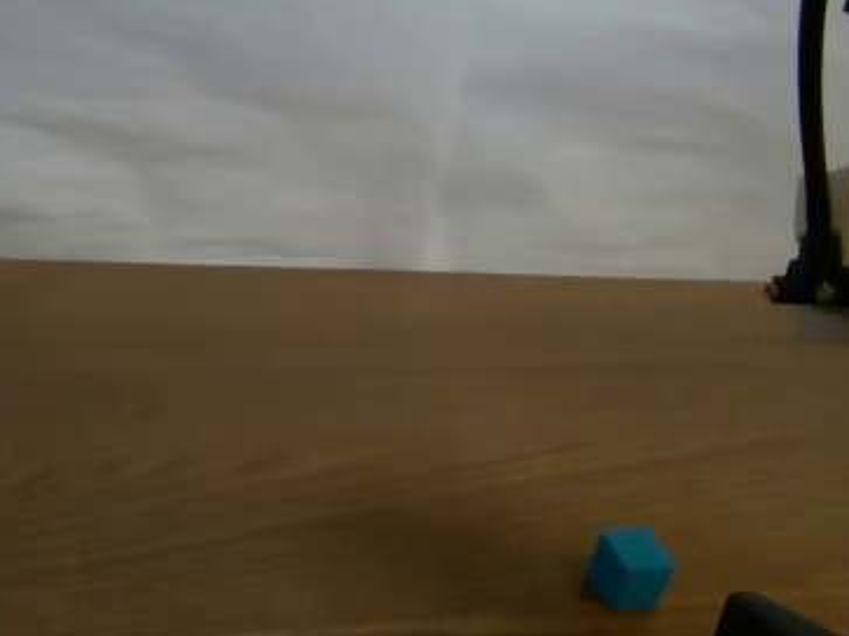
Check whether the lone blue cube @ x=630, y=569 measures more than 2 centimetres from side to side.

yes

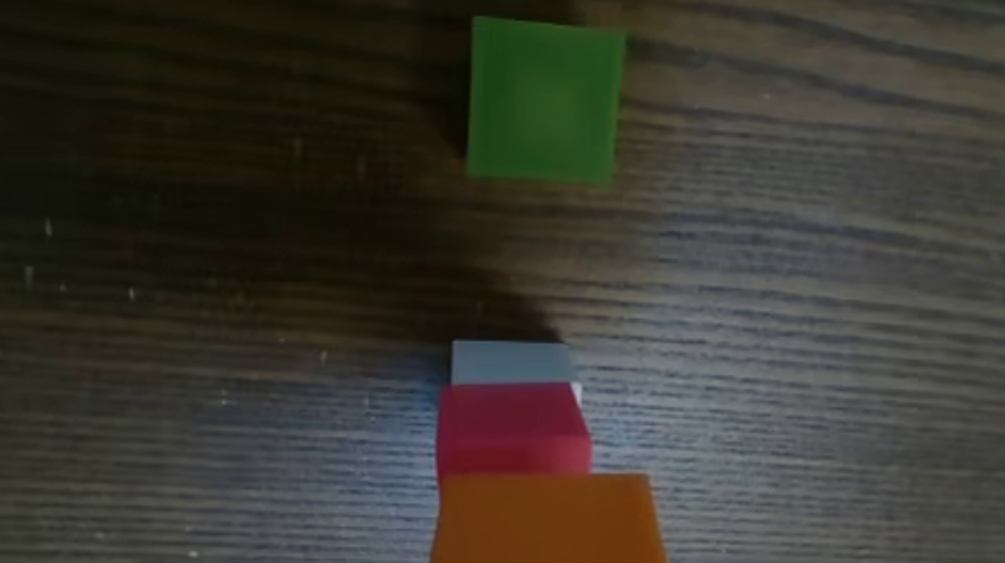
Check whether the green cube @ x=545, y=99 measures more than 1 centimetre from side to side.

yes

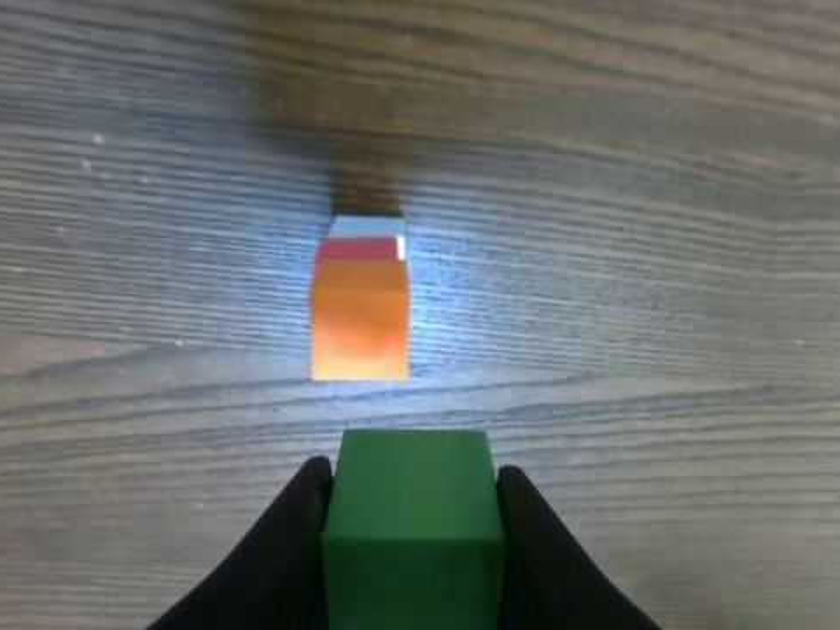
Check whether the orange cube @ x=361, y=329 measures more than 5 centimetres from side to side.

no

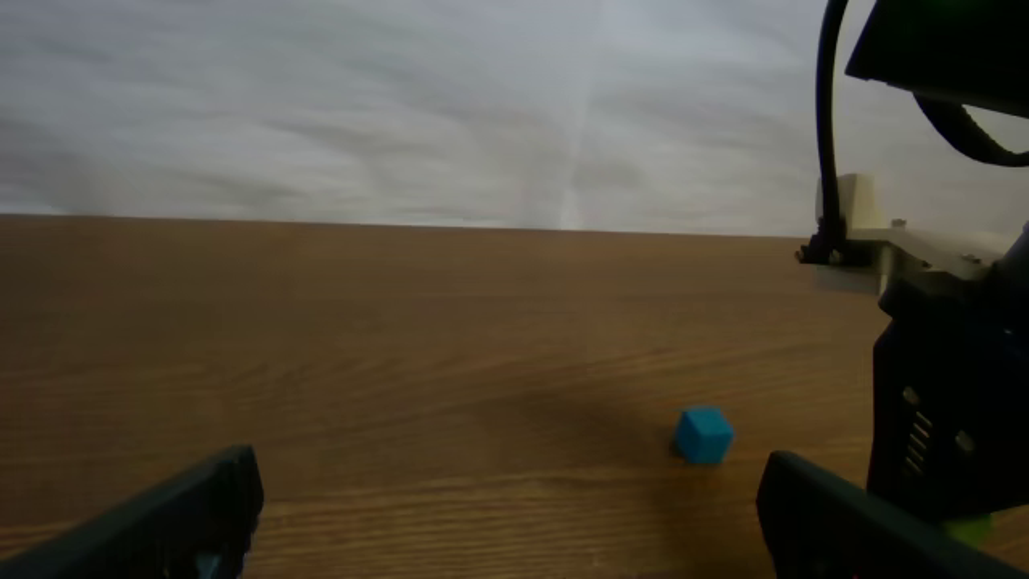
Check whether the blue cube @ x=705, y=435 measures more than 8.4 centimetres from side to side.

no

